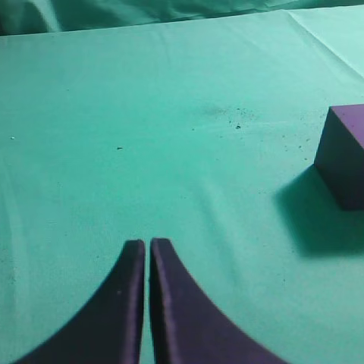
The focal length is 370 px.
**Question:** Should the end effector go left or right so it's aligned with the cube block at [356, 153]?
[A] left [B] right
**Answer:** [B]

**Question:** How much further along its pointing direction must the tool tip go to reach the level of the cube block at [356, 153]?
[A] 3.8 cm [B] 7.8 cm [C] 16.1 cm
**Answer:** [C]

